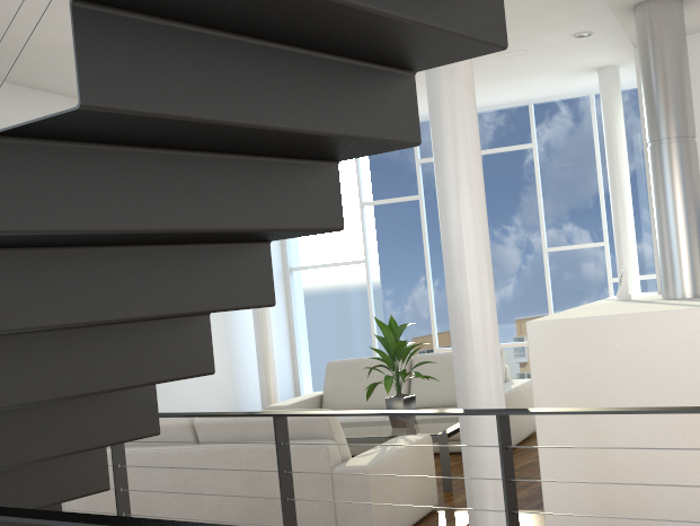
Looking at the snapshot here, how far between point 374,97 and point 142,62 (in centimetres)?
63

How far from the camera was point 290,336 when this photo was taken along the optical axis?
350 inches

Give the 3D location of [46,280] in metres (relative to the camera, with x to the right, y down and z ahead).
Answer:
(-0.61, 0.04, 2.05)

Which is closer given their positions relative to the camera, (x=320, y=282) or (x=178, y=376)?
(x=178, y=376)

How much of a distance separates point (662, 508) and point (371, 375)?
3400mm

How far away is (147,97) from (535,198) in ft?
22.0

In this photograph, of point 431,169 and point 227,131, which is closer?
point 227,131

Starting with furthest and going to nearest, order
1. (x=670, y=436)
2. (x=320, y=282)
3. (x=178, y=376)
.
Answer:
(x=320, y=282), (x=670, y=436), (x=178, y=376)

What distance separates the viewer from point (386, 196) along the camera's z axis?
858 centimetres

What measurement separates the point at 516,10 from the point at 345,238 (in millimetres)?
3786

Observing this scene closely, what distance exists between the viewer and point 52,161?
70.7 inches

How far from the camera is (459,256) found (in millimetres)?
3005

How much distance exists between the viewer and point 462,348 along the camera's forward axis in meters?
3.00

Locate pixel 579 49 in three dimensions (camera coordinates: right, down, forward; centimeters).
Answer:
(145, -134, 624)

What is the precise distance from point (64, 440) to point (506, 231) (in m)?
5.97

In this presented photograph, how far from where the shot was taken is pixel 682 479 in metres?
3.44

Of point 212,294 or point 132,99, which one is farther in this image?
point 212,294

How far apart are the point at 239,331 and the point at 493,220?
2260mm

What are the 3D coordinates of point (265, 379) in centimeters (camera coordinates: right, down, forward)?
(-66, 91, 785)

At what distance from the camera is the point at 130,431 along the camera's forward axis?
278cm

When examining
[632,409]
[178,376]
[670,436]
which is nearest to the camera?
[632,409]

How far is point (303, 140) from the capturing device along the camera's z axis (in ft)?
6.73

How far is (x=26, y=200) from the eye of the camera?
175 centimetres
